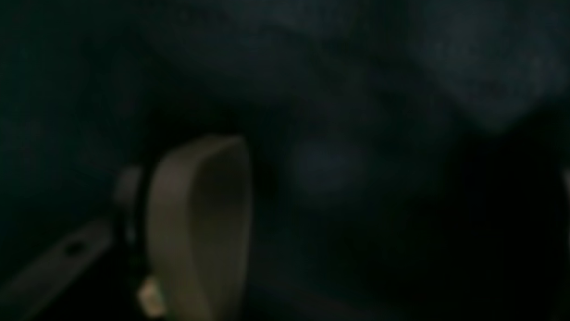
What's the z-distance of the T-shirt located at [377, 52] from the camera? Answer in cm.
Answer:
I'd estimate 9.8 cm.
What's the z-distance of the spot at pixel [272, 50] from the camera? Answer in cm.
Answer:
I'd estimate 10.5 cm.
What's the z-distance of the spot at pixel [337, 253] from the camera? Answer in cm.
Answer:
I'd estimate 10.6 cm.
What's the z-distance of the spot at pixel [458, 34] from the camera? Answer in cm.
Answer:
I'd estimate 9.3 cm.
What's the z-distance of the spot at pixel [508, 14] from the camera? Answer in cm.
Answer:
I'd estimate 9.0 cm.
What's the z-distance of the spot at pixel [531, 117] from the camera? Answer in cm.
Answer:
I'd estimate 9.1 cm.
